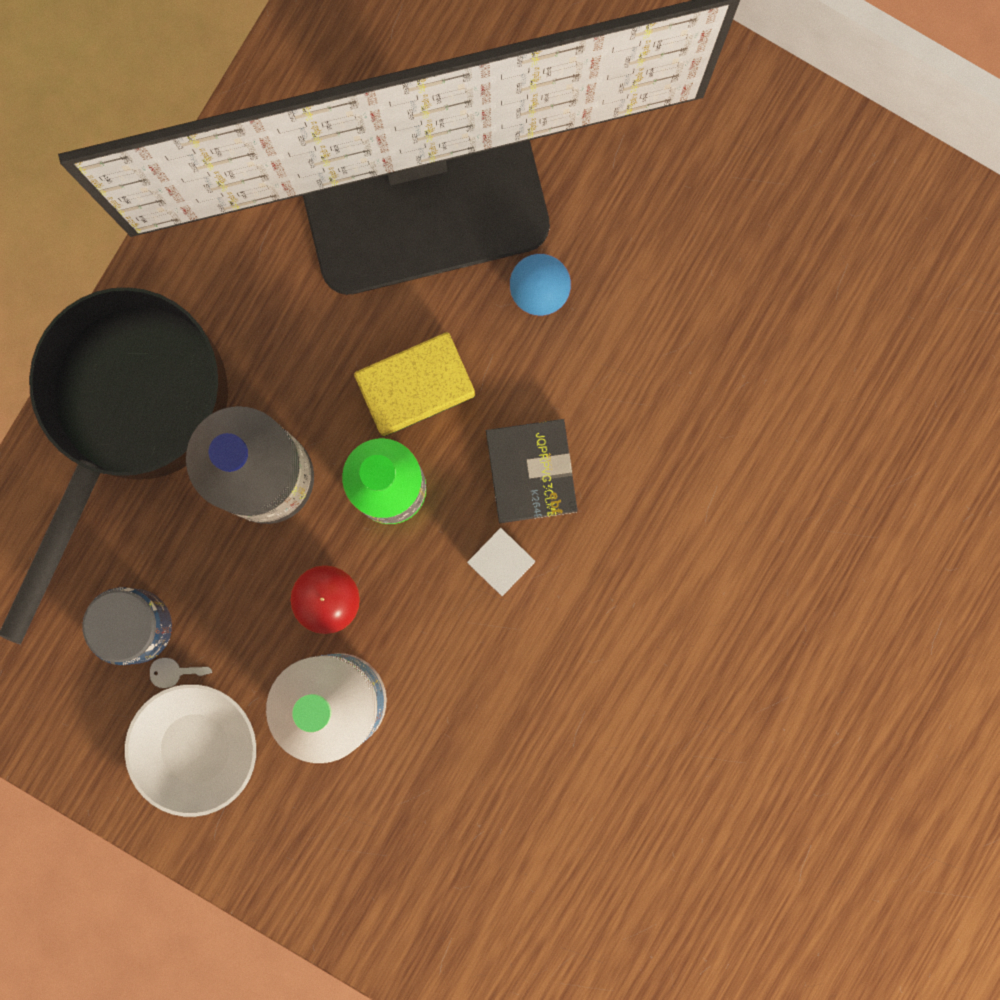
What depth does the camera see the pot located at 115,406 at? Give it in centimeters. Answer: approximately 214 cm
At what distance from the camera does the bowl located at 190,750 appear? Give it in centimeters. Answer: approximately 213 cm
What's the depth to the monitor located at 412,147? Give it in centimeters. Answer: approximately 196 cm
I want to know how far the surface at 594,365 is from the camera. Give it in centimeters. Answer: approximately 215 cm
